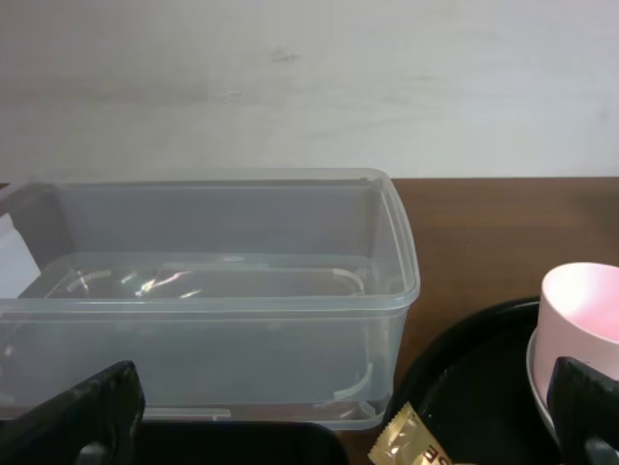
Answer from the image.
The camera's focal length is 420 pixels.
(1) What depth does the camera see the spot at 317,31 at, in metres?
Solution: Approximately 0.530 metres
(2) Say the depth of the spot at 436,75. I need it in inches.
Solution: Approximately 21.7 inches
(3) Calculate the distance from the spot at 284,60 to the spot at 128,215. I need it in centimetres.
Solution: Approximately 28.1 centimetres
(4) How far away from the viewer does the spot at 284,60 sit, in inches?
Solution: Approximately 21.6 inches
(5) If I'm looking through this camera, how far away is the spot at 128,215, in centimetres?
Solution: Approximately 42.2 centimetres
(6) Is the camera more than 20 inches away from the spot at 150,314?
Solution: Nope
